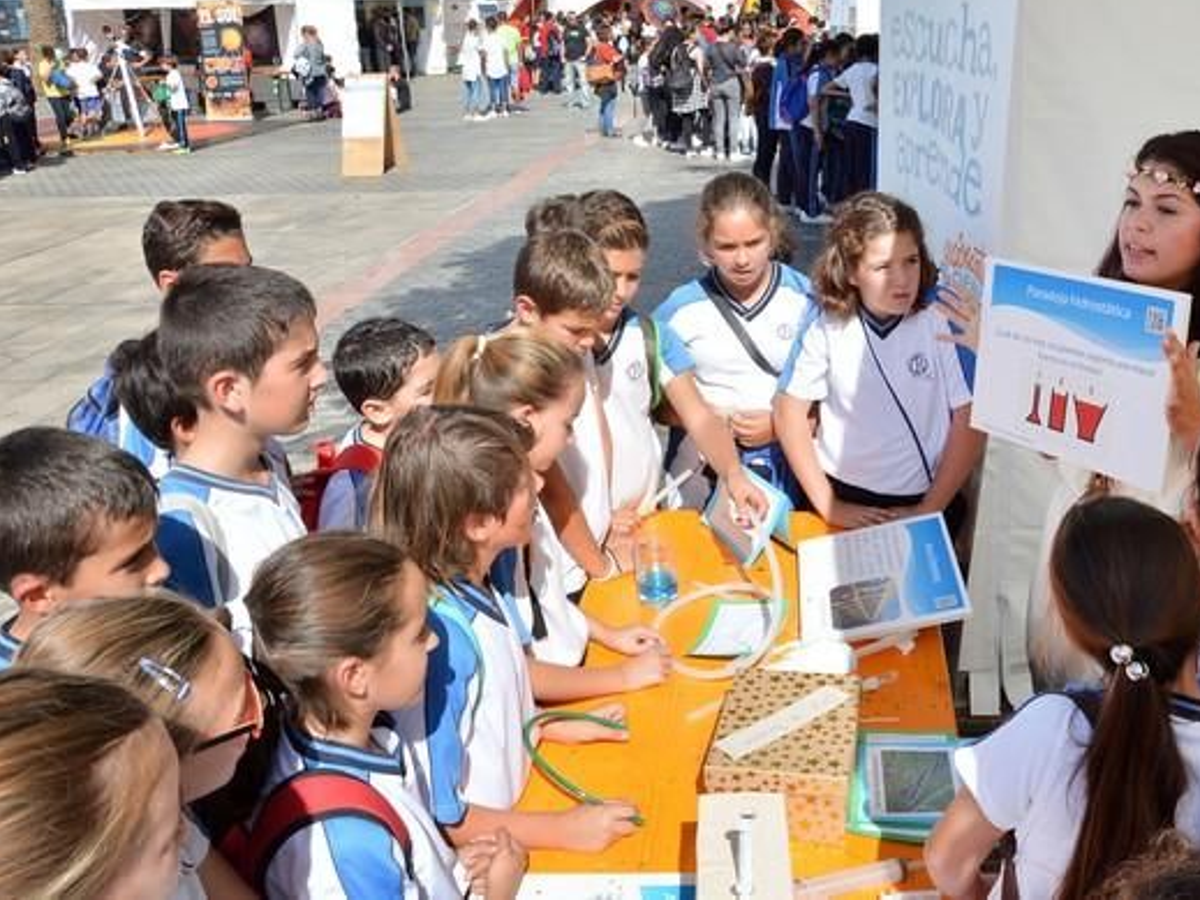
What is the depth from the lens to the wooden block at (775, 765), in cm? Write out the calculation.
Edges: (818, 673), (795, 838)
Actual size across the view ≈ 25.9 cm
Size in the image = √((818 − 795)² + (838 − 673)²) = 167 px
Focal length ≈ 1140 px
Distance = focal length × actual size / size in the image = 1140 × 25.9 / 167 = 176.8 cm
